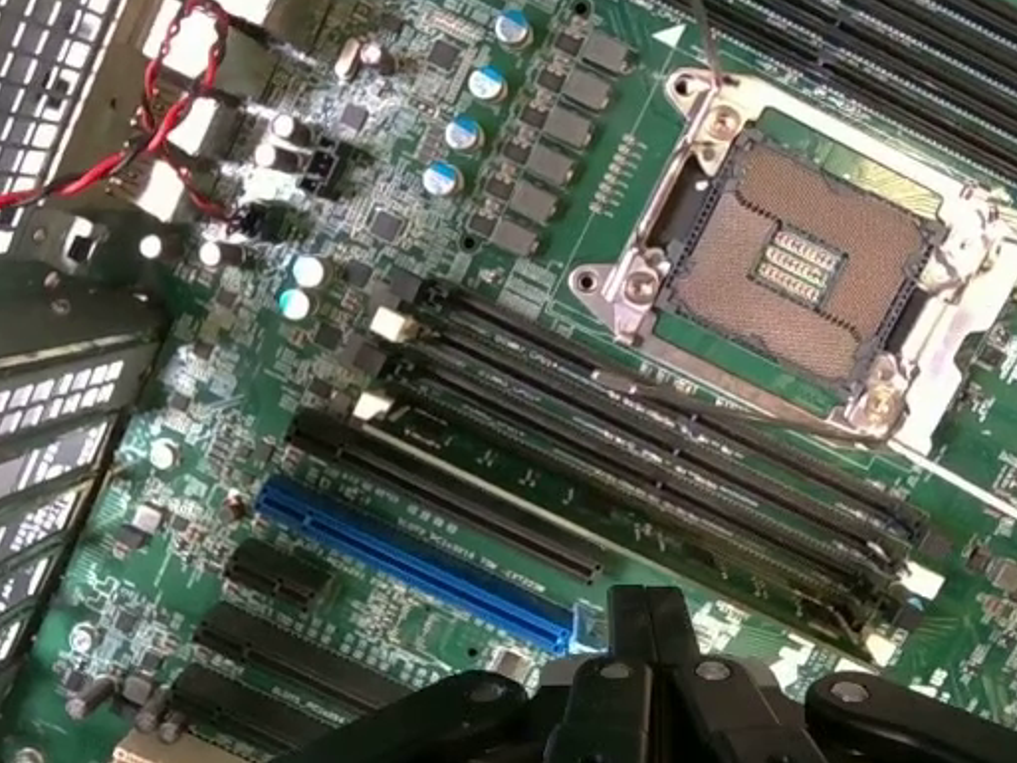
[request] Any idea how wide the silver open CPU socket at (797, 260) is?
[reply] 9 cm
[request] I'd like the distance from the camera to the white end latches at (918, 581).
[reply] 19 cm
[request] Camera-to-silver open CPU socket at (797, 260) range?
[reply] 20 cm
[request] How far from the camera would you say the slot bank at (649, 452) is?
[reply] 21 cm
